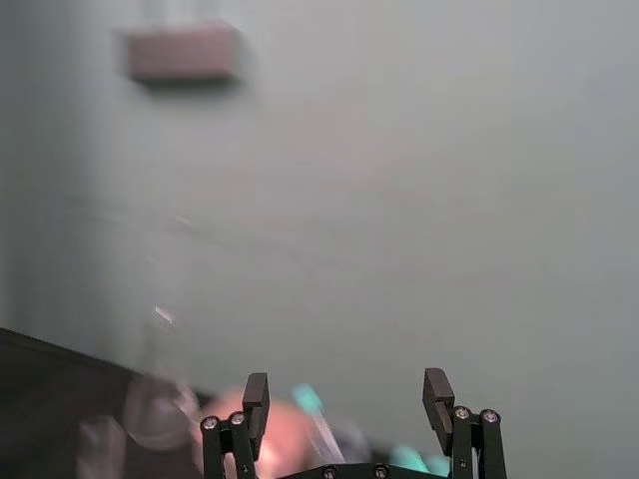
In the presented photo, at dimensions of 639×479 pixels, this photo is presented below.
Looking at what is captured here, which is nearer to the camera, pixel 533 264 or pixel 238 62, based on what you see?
pixel 533 264

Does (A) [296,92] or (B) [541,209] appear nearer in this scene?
(B) [541,209]

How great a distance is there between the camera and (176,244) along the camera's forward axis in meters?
1.003

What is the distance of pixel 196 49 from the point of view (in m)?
0.926

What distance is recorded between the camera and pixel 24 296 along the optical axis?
4.237 feet

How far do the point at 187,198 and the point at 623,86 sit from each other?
0.877 metres

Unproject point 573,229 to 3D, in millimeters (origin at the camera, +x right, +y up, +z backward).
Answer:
(375, 25, -584)

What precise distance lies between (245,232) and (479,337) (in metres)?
0.533

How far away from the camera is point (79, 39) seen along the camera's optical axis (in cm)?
110.6

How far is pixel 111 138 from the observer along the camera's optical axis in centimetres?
109.8

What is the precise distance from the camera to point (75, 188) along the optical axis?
1196 millimetres

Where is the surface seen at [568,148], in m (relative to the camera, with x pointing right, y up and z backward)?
(0.368, 0.147, -0.584)

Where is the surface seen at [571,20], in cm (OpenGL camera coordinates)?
(36.5, 33.2, -57.3)

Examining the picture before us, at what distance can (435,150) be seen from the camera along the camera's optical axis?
0.681 meters

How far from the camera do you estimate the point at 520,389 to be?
63.5cm

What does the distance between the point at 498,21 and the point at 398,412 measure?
2.295 feet

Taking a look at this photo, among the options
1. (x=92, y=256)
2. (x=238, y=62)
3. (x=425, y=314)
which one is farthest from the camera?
(x=92, y=256)

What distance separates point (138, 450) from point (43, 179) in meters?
0.995

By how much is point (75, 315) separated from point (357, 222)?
1026 mm

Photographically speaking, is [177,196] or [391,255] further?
[177,196]

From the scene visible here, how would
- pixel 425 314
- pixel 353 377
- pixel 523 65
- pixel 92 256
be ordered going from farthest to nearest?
1. pixel 92 256
2. pixel 353 377
3. pixel 425 314
4. pixel 523 65

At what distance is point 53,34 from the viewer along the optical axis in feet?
3.656

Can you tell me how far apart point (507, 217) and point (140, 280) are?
931 mm
